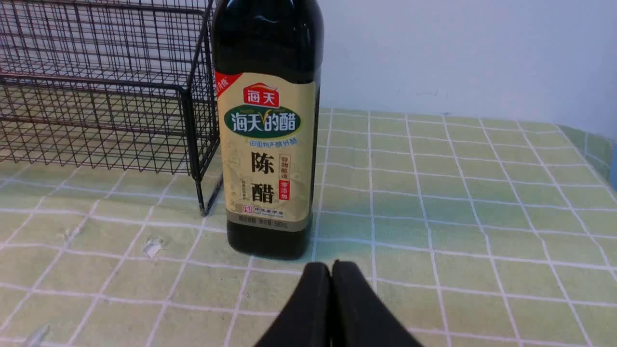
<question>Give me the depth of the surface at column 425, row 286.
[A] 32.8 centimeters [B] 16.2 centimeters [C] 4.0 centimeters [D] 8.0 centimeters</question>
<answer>[A]</answer>
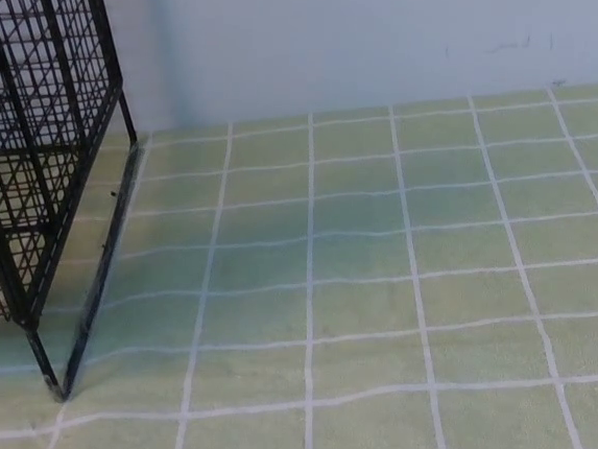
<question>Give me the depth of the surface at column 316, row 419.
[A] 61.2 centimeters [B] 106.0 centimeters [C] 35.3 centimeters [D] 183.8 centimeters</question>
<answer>[C]</answer>
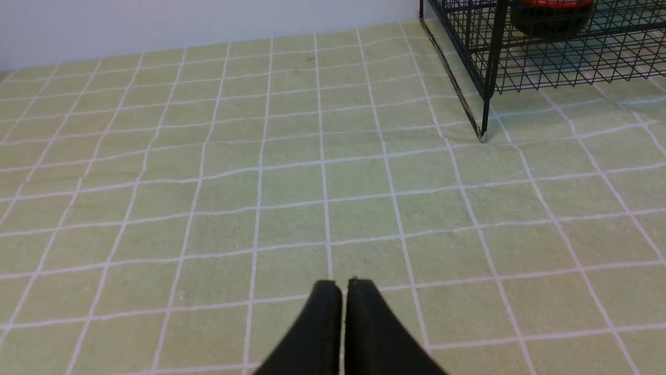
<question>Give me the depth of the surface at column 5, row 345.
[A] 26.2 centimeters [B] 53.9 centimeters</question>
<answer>[A]</answer>
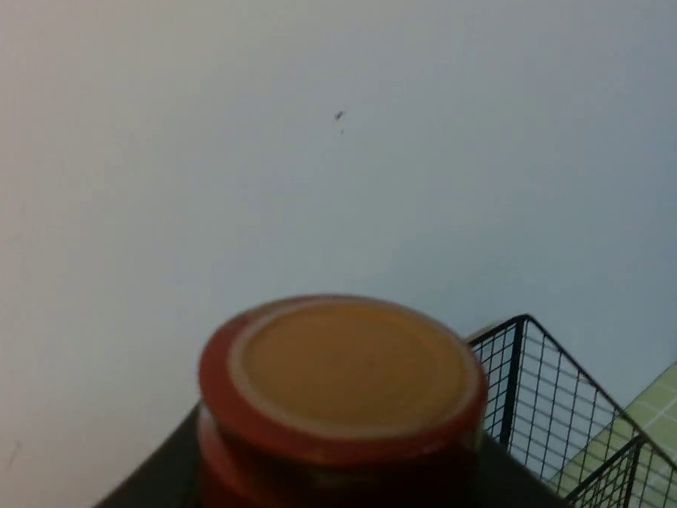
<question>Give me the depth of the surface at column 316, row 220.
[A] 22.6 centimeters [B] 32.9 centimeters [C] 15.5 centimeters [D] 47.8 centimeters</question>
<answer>[B]</answer>
